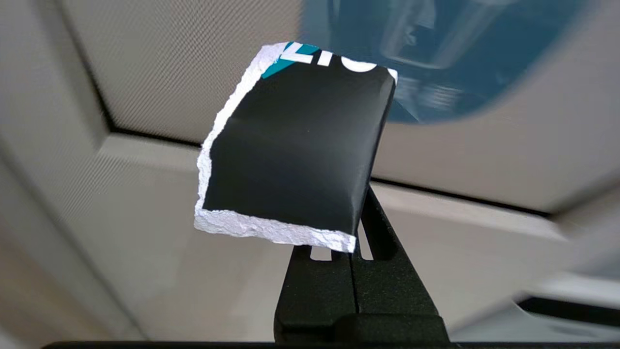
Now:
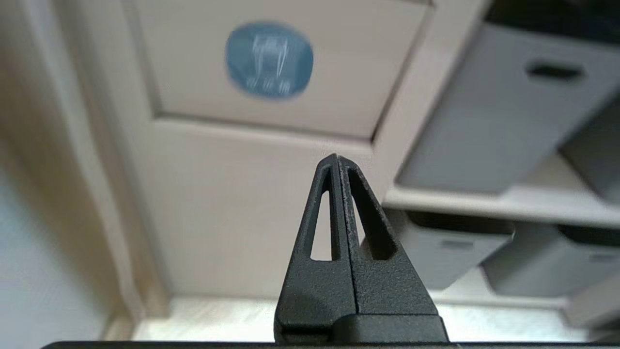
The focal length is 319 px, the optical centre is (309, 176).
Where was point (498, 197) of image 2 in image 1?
out of view
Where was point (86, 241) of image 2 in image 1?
out of view
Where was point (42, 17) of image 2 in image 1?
out of view
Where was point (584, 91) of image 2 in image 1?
out of view
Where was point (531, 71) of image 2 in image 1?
out of view
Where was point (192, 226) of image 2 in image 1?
[164, 302]
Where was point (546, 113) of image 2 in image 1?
out of view
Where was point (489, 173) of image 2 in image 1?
out of view
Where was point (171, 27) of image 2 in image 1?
out of view
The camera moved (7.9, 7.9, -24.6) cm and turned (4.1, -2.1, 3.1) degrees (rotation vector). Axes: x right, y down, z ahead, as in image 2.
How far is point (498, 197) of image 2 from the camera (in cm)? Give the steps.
Match in image 1: out of view, so can't triangulate
Depth by eye: about 60.9 cm
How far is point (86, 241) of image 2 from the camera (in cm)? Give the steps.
Match in image 1: out of view, so can't triangulate
Depth by eye: about 50.1 cm
